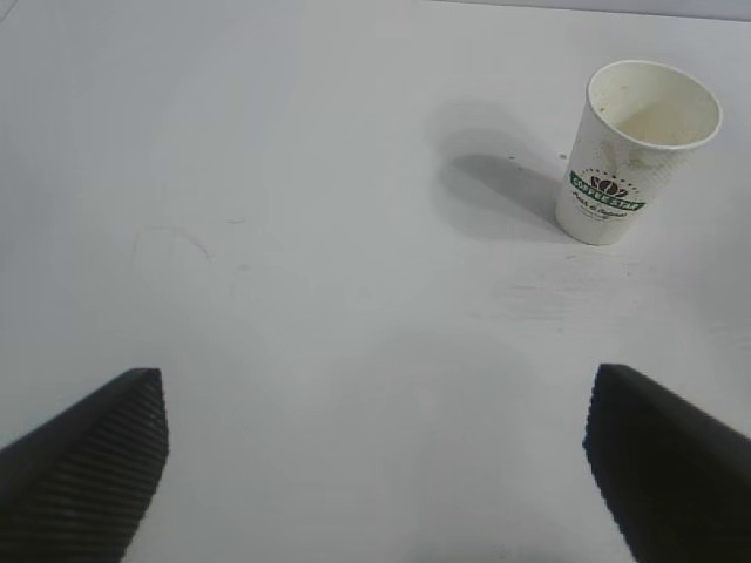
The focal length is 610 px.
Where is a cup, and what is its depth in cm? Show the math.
Location: (650, 114)
Edges: (584, 111), (665, 186)
Apparent size = √((665 - 584)² + (186 - 111)²) = 110 px
True size ≈ 7.3 cm
Distance from the camera = focal length · true size / apparent size = 610 · 7.3 / 110 = 40.5 cm
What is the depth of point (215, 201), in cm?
47.5
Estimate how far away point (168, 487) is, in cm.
34.7
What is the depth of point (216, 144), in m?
0.512
